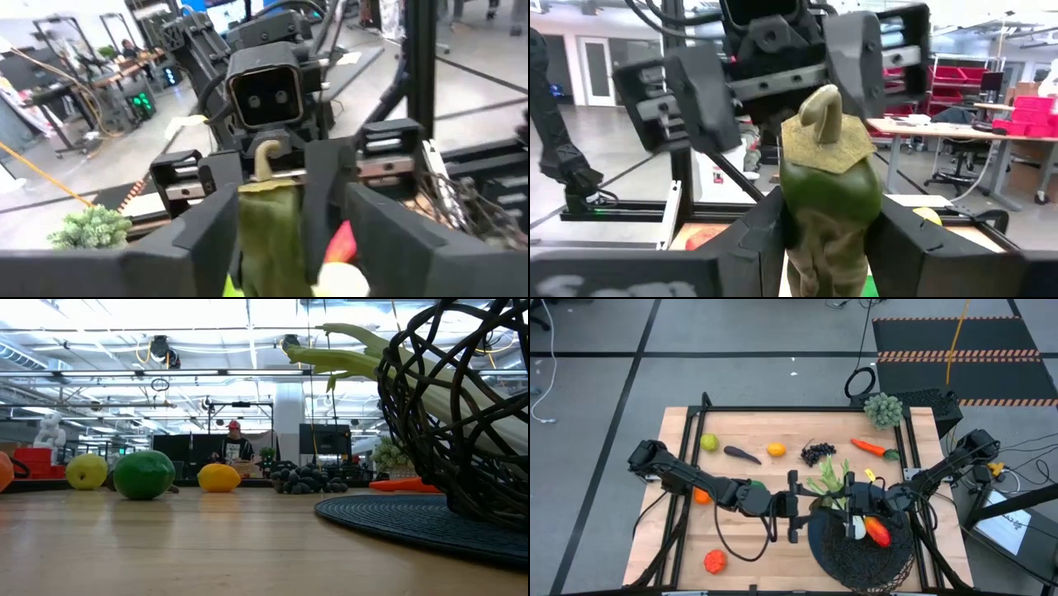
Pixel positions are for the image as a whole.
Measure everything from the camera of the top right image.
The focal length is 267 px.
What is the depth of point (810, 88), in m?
0.170
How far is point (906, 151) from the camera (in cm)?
428.1
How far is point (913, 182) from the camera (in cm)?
306.0
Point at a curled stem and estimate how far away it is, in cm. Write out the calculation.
Pixel: (832, 120)
Endpoints: (799, 114), (841, 114)
Size in pixels = 841 − 799 = 42 px
Physical size ≈ 1.2 cm
Distance = focal length × physical size / size in pixels = 267 × 1.2 / 42 = 7.6 cm
